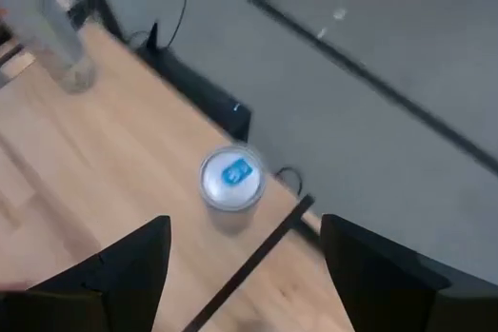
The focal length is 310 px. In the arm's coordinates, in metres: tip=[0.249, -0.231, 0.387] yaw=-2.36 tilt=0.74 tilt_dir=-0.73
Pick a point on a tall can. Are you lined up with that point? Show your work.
Tall can: pixel (232, 172)
Spot straight below the gripper: (241, 272)
Gap right in the picture ≈ -0.007 m
Gap up in the picture ≈ 0.064 m
Picture right, in the arm's axes = (cos(yaw), sin(yaw)) = (cos(-2.36), sin(-2.36)) = (-0.710, -0.704)
Picture up, in the arm's axes = (-sin(yaw), cos(yaw)) = (0.704, -0.710)
Move = gap right × picture right + gap up × picture up = -0.007 × (-0.710, -0.704) + 0.064 × (0.704, -0.710) = (0.050, -0.041) m
Target = tip + move = (0.249, -0.231) + (0.050, -0.041) = (0.299, -0.272) m
Length of the move = √(0.050² + (-0.041)²) = 0.065 m
Lined up (within 0.02 m)? 0.065 ≥ 0.02, so no
